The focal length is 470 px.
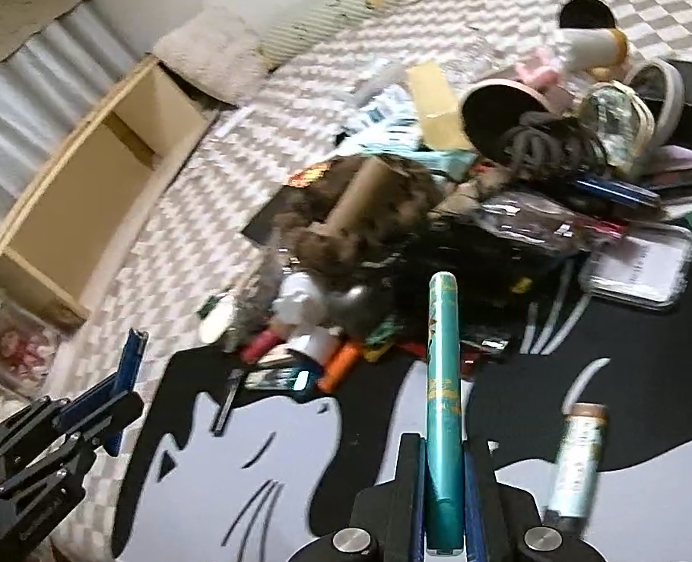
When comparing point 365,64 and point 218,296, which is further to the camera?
point 365,64

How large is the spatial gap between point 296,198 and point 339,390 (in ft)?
0.638

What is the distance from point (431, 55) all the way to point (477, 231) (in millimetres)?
588

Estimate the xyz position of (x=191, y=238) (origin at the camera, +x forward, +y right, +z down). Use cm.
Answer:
(87.8, -30.3, -8.6)

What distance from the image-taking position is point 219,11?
1318 millimetres

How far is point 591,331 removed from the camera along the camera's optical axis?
281 mm

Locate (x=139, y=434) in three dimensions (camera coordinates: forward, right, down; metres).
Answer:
(0.556, -0.281, 0.190)

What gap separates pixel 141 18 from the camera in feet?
4.562

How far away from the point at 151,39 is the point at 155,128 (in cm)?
42.9

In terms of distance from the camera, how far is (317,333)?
16.44 inches

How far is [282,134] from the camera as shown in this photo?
94.1cm

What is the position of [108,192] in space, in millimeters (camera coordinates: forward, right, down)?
(1268, -722, -275)

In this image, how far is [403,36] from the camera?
941 millimetres

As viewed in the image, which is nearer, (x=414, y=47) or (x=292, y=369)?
(x=292, y=369)

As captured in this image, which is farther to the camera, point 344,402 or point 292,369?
point 292,369

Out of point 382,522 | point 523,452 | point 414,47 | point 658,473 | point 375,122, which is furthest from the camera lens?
point 414,47

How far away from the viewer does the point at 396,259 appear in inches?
13.86

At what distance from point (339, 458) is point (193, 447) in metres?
0.212

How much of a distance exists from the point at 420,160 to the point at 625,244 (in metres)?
0.212

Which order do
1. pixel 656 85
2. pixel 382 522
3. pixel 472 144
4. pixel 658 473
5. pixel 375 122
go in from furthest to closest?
1. pixel 375 122
2. pixel 472 144
3. pixel 656 85
4. pixel 658 473
5. pixel 382 522

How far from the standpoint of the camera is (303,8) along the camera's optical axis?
129.2 cm

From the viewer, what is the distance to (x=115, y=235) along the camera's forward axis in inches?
48.07

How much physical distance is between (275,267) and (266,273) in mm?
22
